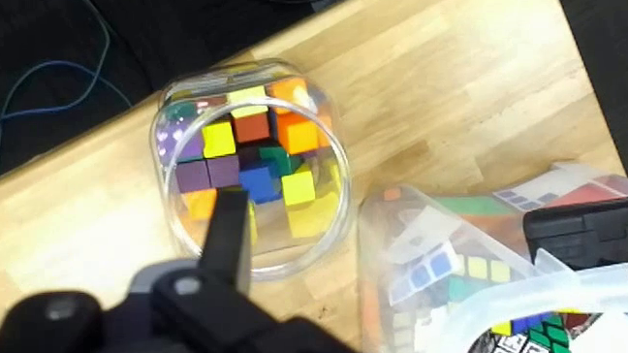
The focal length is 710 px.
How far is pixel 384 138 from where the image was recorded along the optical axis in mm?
661

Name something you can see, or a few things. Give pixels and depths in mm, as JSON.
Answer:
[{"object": "light-brown table", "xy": [443, 42], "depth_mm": 645}]

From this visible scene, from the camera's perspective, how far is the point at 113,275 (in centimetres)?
64.6

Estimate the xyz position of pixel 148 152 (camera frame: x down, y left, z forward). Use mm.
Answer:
(-21, 143, 615)

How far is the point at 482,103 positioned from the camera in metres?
0.667

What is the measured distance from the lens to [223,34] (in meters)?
1.326

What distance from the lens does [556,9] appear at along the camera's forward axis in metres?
0.653

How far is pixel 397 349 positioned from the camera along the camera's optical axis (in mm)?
568

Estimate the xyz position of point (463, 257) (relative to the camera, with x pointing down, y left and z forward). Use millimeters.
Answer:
(57, -106, 507)

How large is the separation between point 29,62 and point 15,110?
0.302 feet

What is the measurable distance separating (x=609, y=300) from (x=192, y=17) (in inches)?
41.26

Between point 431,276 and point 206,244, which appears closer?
point 206,244

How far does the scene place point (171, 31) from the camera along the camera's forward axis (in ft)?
4.285

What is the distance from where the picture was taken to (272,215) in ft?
2.108

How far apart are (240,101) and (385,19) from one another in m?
0.211

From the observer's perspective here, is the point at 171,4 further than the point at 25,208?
Yes

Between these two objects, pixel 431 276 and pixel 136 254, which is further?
pixel 136 254

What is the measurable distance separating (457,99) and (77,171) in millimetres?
348
